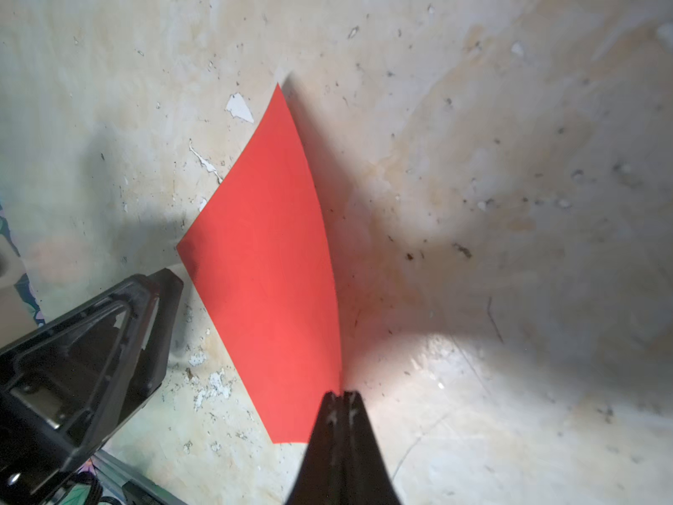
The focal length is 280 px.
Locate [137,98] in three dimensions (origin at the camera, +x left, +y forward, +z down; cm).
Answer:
(13.6, 18.9, -9.8)

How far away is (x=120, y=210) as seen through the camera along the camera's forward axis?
9.58 inches

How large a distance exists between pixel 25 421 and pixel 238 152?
15.3 centimetres

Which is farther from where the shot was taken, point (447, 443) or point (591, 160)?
point (447, 443)

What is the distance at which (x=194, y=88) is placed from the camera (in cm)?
15.6

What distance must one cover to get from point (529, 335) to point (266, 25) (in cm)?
15.5

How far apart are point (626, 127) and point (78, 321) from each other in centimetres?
22.9

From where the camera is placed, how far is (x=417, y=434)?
0.129 m

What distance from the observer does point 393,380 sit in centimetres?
12.9

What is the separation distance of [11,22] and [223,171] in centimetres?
34.7

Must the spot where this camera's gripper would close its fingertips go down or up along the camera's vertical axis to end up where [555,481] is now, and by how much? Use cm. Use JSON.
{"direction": "down", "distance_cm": 2.7}

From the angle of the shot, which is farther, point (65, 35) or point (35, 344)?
point (65, 35)

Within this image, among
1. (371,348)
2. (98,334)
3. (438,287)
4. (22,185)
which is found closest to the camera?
(438,287)

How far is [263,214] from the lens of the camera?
0.141m

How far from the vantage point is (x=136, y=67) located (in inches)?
7.14

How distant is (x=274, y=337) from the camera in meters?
0.161

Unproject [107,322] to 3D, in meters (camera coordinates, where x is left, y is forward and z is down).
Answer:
(0.130, 0.159, 0.037)

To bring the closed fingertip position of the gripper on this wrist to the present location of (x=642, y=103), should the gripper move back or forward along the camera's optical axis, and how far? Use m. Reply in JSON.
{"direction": "back", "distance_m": 0.026}

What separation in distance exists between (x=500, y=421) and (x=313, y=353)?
0.276 ft

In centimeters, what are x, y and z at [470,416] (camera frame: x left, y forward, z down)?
(-5.3, 11.4, 6.1)

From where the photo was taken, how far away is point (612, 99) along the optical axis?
0.239ft

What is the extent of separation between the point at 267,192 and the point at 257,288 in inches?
2.05

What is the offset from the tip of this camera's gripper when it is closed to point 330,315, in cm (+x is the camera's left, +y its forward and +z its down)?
(0.2, 4.1, -2.0)

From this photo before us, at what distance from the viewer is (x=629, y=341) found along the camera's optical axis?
0.272 ft

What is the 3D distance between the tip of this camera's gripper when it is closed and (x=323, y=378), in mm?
54

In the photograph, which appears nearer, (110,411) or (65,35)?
(110,411)

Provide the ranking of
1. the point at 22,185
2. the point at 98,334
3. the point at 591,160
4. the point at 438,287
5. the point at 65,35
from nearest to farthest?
1. the point at 591,160
2. the point at 438,287
3. the point at 98,334
4. the point at 65,35
5. the point at 22,185
